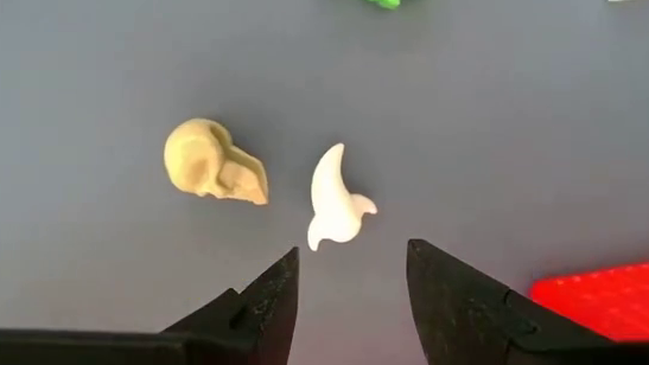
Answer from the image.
**Question:** how far the spot at pixel column 67, row 8 from the spot at pixel column 534, row 255
(Unit: m) Tell me briefly.
**Answer:** About 0.180 meters, straight-line.

**Question:** Estimate depth: the spot at pixel column 581, row 94. (Unit: m) Tell me briefly.
**Answer:** Roughly 0.134 meters from the viewpoint.

**Question:** What is the depth value of the spot at pixel column 51, row 84, in m? Tell me briefly.
**Answer:** Roughly 0.113 meters from the viewpoint.

**Question:** Does the spot at pixel column 223, row 309 appear closer to the camera than the spot at pixel column 534, row 255 in this picture? (yes/no)
**Answer:** Yes.

**Question:** From the camera's point of view, how much farther is the spot at pixel column 65, row 311 than the spot at pixel column 67, row 8, in m? Tell me briefly.
**Answer:** 0.027 meters.

